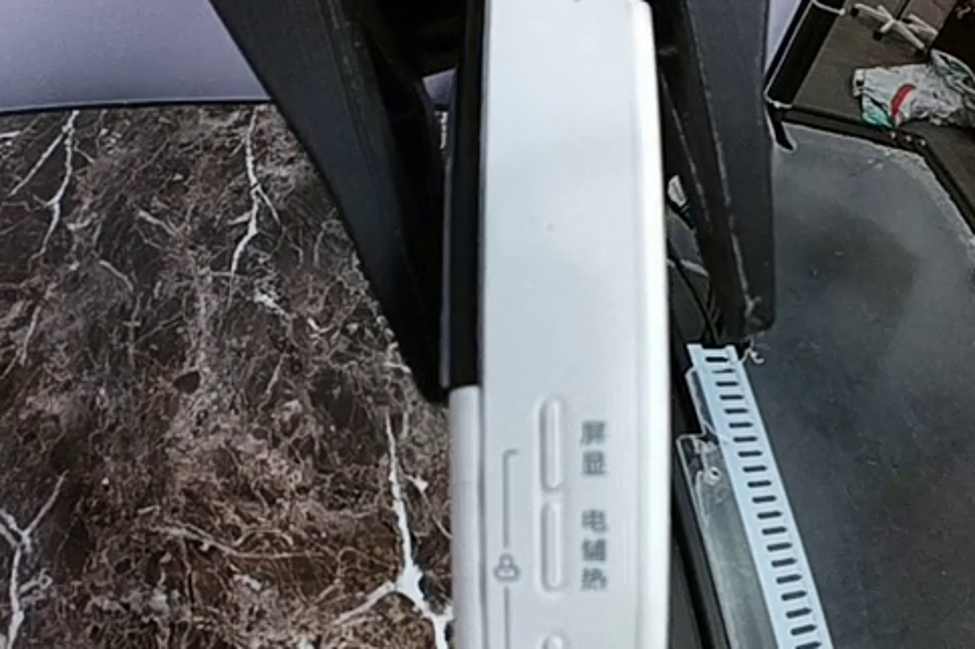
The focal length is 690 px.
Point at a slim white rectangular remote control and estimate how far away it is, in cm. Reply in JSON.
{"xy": [554, 228], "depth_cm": 7.6}
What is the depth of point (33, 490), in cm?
31.0
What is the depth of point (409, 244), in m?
0.089
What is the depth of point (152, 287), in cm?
40.8
